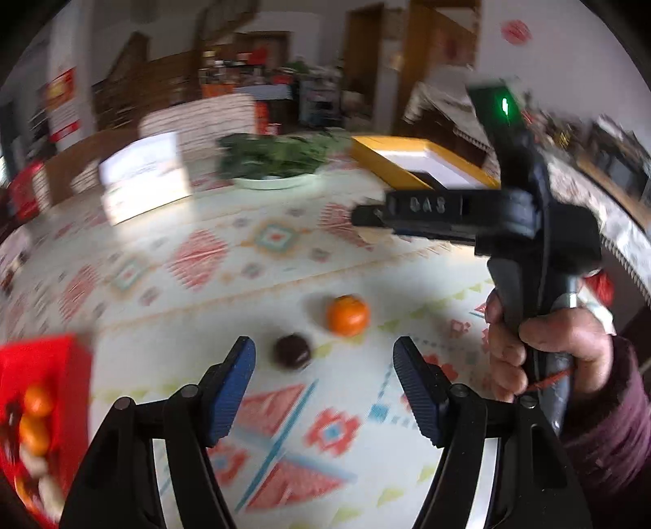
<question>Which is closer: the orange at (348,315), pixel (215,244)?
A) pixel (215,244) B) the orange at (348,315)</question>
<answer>B</answer>
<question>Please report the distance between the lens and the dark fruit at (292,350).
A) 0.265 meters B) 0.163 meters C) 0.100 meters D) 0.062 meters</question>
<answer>B</answer>
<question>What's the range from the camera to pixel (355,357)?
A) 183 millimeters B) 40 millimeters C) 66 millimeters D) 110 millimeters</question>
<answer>A</answer>
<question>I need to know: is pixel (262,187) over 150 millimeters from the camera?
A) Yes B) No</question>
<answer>A</answer>
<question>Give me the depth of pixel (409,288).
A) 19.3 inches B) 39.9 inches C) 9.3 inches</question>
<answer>C</answer>
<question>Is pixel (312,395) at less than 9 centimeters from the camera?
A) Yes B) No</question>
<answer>B</answer>
